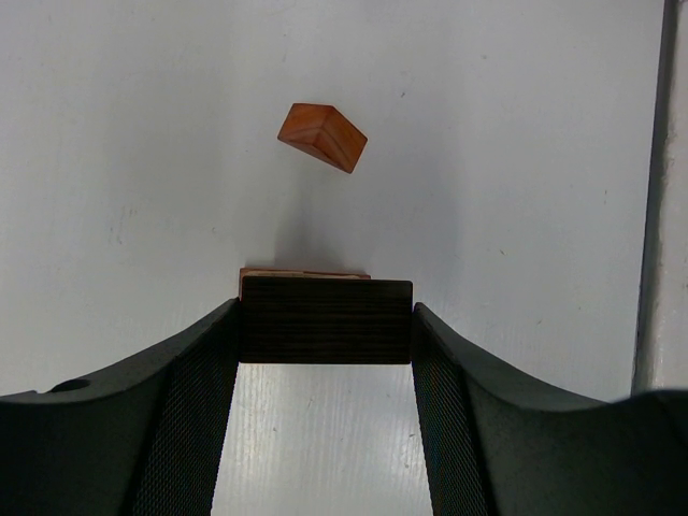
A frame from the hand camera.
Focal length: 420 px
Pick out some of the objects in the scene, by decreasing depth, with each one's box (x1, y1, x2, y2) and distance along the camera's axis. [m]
reddish brown wooden block: [239, 267, 371, 299], 0.286 m
brown wooden triangular block: [277, 103, 368, 173], 0.275 m

